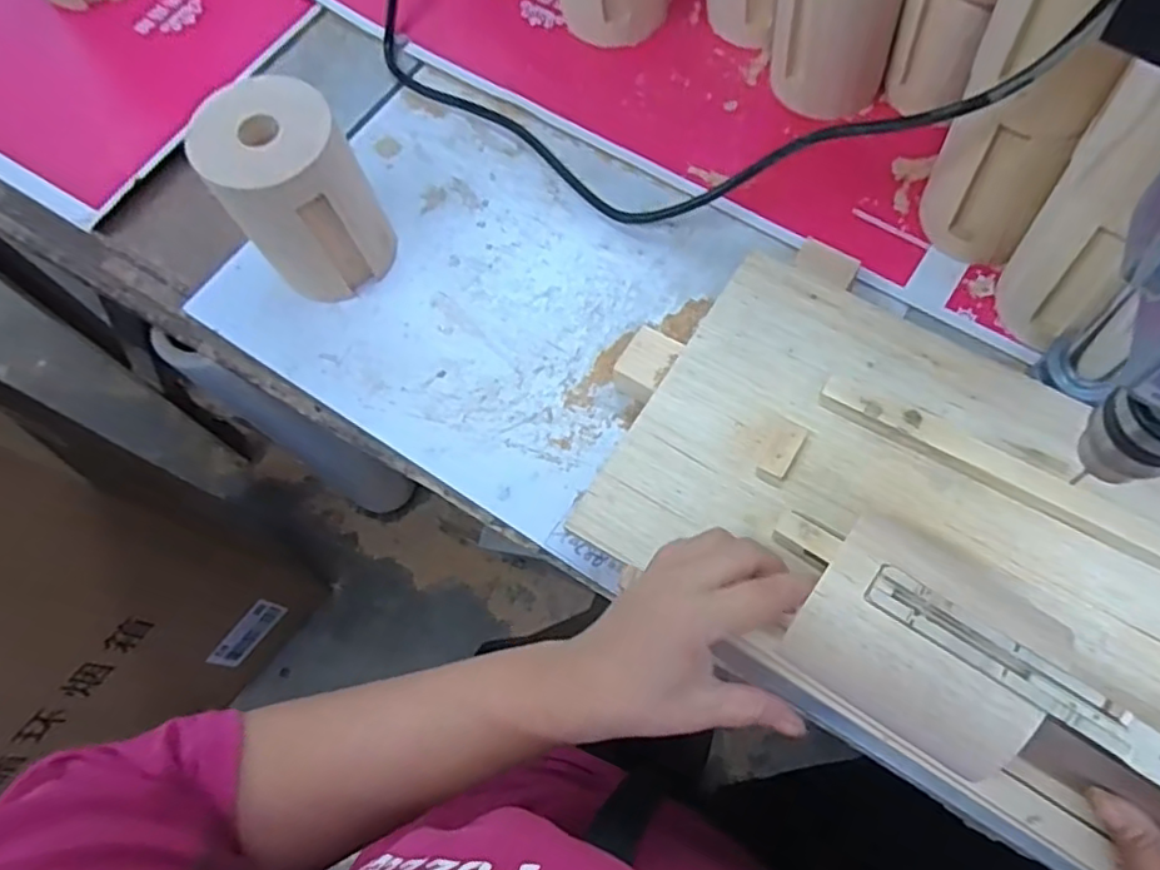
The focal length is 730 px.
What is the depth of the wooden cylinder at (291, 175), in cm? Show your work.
Edges: (232, 83), (346, 299)
Real span ≈ 14.6 cm
Span in the image = √((346 − 232)² + (299 − 83)²) = 244 px
Depth = focal length × real span ÷ span in the image = 730 × 14.6 ÷ 244 = 43.7 cm
